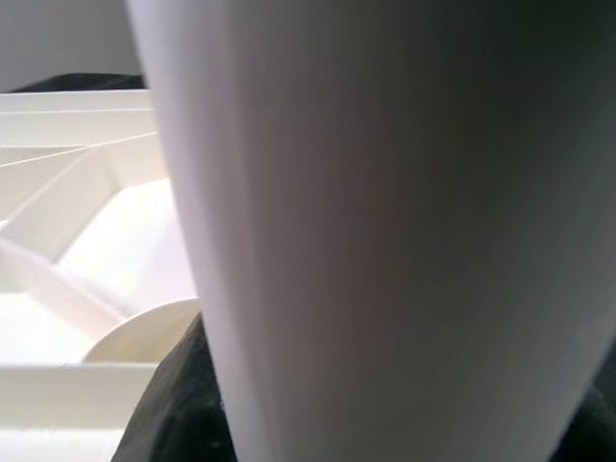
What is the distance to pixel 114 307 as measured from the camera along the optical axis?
16.0 centimetres

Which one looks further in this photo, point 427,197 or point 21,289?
point 21,289

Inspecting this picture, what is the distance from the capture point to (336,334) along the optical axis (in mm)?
51

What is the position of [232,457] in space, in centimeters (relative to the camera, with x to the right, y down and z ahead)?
(-1.1, 3.4, 6.3)

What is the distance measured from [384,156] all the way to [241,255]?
21mm

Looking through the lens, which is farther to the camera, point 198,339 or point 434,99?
point 198,339

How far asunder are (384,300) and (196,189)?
2.7 centimetres

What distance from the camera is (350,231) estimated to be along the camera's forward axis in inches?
1.80

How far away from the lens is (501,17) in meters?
0.037

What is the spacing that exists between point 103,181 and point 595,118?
0.261m

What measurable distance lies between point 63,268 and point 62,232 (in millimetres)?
43

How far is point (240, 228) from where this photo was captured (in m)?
0.051

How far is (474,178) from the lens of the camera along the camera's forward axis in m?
0.042

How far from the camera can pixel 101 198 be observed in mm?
248

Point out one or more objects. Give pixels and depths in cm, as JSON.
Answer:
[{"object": "leg", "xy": [401, 218], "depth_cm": 4.4}]

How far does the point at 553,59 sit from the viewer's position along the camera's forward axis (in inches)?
1.52

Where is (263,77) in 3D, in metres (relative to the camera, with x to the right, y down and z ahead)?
(-0.004, -0.015, 0.043)
